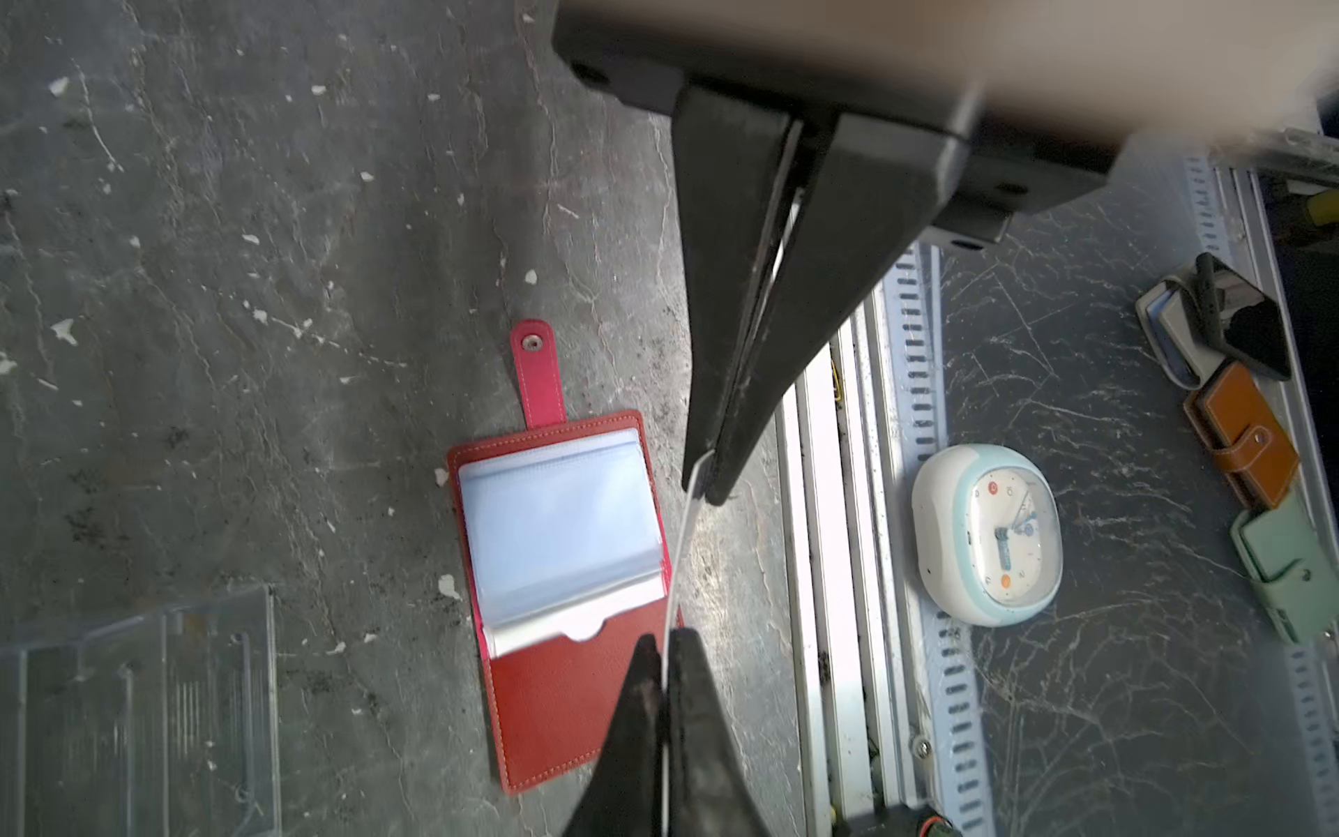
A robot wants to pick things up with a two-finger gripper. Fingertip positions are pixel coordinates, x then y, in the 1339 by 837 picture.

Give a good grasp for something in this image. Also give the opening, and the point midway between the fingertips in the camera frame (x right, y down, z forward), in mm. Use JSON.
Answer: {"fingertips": [[495, 379], [576, 365]], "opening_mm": 43, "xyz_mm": [-72, -13, 256]}

